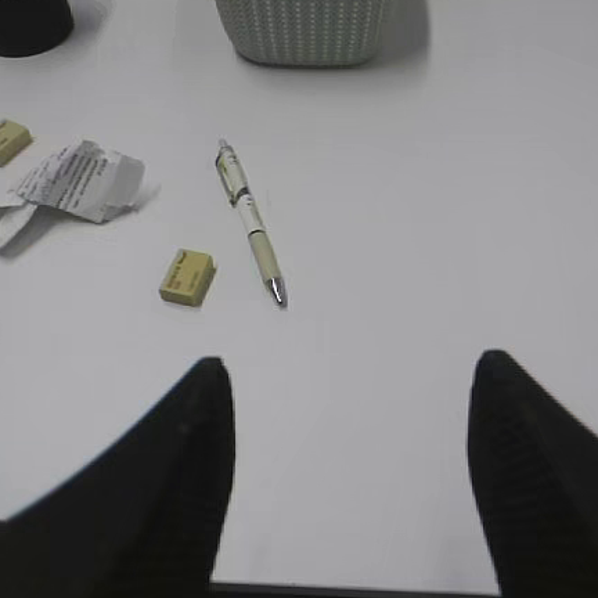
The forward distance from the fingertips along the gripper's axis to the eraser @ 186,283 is 26 cm.
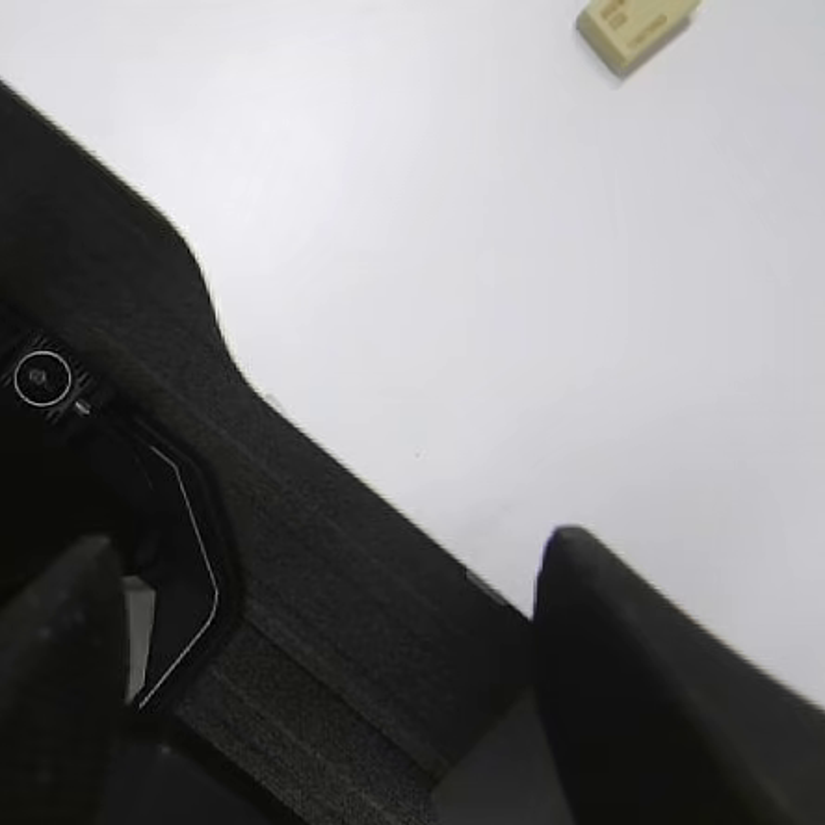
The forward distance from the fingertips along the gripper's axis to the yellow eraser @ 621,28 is 20 cm.
